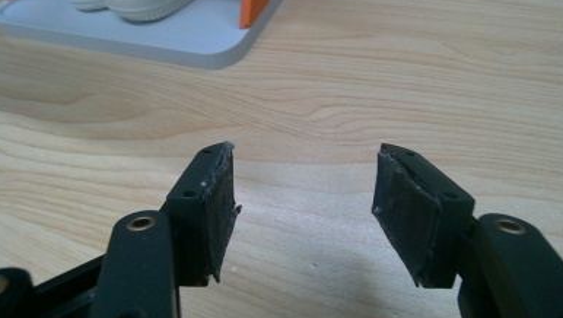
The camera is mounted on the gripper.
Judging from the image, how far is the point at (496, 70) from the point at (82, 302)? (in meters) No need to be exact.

About 0.21 m.

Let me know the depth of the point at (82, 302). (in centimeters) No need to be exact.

6 cm.

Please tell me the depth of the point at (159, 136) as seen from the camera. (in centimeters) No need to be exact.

Its depth is about 18 cm.

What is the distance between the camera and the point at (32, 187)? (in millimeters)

About 166 mm from the camera.

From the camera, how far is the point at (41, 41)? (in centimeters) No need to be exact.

25 cm from the camera.

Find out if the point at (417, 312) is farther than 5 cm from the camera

Yes.

